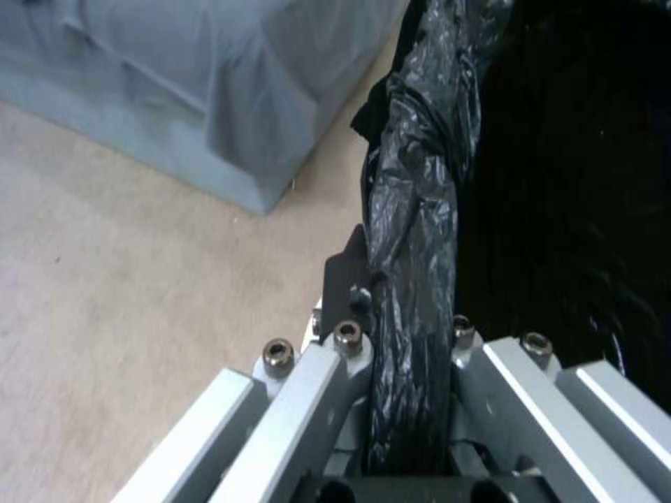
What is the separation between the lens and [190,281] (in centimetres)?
60.6

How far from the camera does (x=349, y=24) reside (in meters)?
0.62

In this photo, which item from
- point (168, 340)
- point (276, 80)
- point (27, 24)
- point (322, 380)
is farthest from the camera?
point (27, 24)

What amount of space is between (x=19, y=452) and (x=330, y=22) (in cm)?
67.8

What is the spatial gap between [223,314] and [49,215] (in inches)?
19.99

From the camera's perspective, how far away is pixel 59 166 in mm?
835

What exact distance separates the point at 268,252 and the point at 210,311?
12.5 centimetres

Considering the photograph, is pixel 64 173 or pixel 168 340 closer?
pixel 168 340

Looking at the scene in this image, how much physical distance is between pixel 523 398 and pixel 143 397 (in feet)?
1.83

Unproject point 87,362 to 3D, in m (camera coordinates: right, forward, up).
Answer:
(-0.406, 0.550, -0.129)

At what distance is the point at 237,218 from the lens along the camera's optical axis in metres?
0.67

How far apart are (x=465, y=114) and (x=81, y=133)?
1.06 meters

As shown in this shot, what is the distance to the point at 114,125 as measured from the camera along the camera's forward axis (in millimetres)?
745

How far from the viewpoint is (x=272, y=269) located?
23.34 inches

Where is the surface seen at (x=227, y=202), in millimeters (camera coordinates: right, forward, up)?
(-219, 686, 81)

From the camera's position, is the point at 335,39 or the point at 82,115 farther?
the point at 82,115

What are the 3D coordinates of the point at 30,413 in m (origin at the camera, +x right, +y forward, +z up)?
(-0.468, 0.517, -0.179)

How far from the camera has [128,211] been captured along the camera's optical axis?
2.365ft

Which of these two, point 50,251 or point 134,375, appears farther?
point 50,251

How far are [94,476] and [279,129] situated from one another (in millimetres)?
442

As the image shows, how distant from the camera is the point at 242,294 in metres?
0.58

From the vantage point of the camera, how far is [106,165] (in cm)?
81.2

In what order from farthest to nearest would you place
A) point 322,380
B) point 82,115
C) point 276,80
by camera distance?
point 82,115 → point 276,80 → point 322,380
